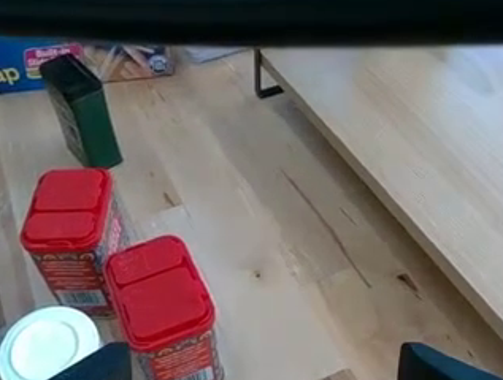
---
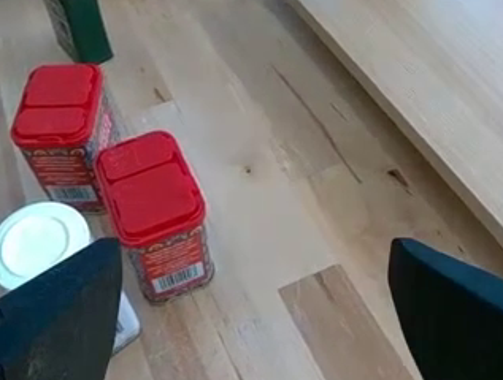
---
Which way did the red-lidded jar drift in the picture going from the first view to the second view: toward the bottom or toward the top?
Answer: Toward the top
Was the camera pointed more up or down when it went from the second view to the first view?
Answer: Up
